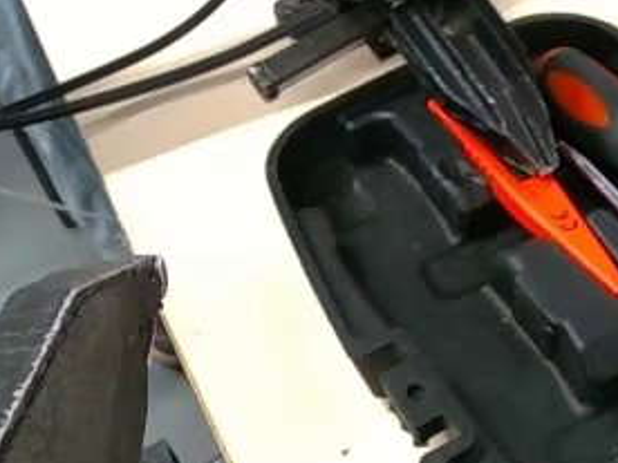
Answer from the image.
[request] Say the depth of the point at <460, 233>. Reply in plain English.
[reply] Roughly 287 millimeters from the viewpoint.
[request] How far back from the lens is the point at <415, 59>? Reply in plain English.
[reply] That's 299 millimeters.
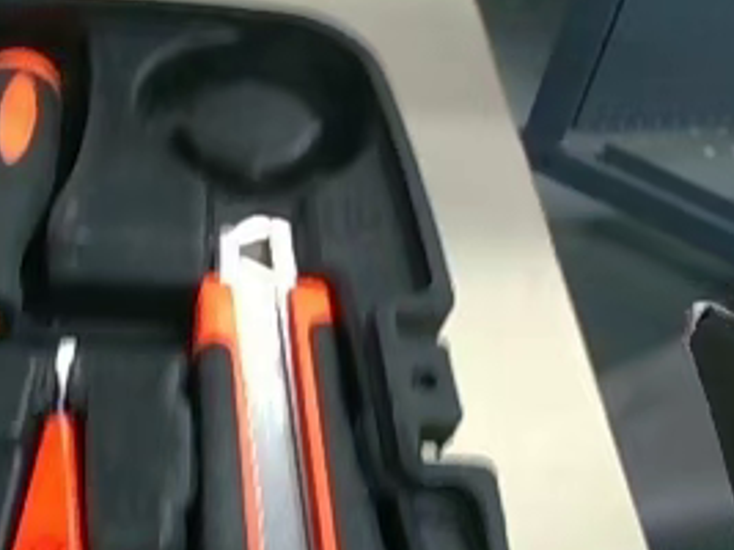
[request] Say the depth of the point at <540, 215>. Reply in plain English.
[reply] Roughly 291 millimeters from the viewpoint.
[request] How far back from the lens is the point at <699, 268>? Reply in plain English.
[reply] That's 1323 millimeters.
